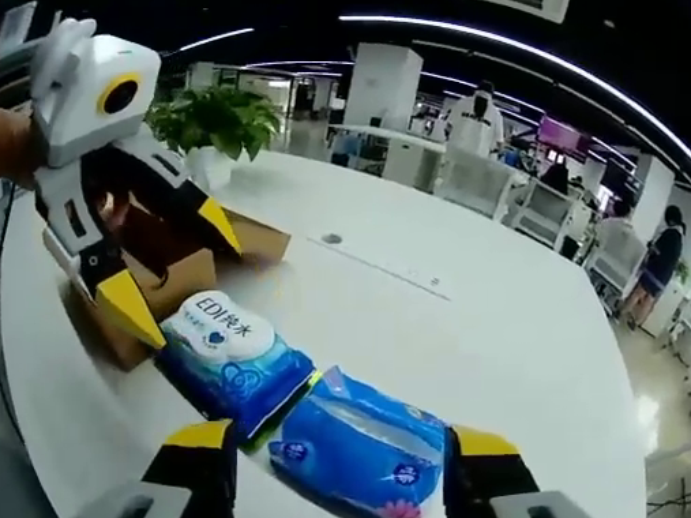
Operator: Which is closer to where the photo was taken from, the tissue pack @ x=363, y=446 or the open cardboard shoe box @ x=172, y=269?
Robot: The tissue pack is the nearer one.
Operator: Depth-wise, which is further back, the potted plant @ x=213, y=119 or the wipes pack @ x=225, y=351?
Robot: The potted plant lies farther out.
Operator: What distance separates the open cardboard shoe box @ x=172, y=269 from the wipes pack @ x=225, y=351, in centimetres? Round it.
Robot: Just about 12 cm.
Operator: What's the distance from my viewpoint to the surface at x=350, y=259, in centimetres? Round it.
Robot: Maybe 50 cm.
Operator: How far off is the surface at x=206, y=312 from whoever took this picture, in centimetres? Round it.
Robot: Roughly 25 cm from the viewpoint.
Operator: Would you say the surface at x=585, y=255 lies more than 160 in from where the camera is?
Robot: No
